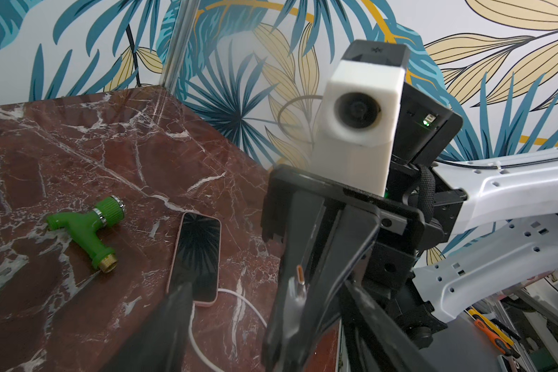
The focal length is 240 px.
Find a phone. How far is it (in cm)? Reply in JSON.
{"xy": [198, 240], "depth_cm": 40.9}
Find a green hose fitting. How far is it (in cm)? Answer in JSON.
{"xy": [83, 224], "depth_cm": 32.2}
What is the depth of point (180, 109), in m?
0.696
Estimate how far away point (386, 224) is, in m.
0.147
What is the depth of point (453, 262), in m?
0.358
